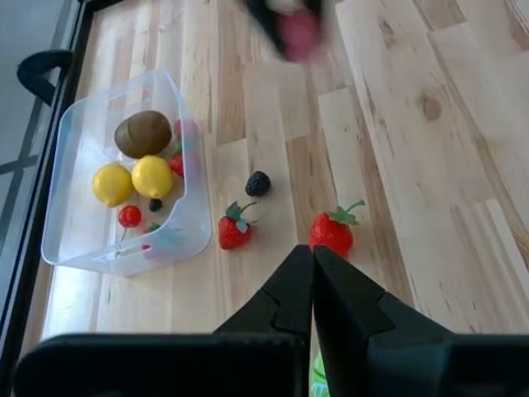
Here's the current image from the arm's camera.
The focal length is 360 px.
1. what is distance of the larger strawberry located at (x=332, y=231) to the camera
Maybe 29.3 cm.
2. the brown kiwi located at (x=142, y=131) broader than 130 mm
No
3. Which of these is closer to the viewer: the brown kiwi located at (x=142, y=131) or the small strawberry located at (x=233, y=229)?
Looks like the small strawberry.
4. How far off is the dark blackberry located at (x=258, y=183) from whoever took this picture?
Maybe 35.2 cm.
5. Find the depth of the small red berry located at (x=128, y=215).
38.5 cm from the camera.
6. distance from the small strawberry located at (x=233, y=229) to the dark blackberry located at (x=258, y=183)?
5.3 cm or so.
